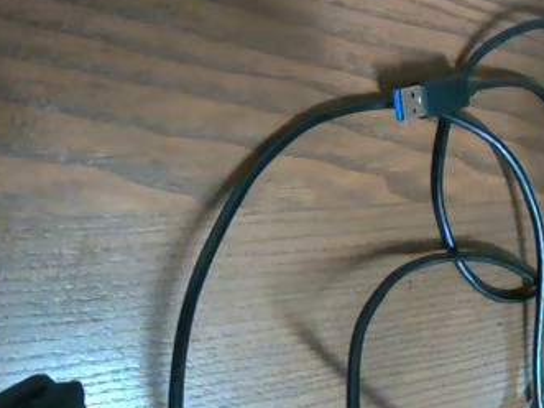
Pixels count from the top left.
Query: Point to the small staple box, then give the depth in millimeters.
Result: I don't see any small staple box in this image.
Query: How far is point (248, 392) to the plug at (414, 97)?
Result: The distance of point (248, 392) from the plug at (414, 97) is about 134 mm.
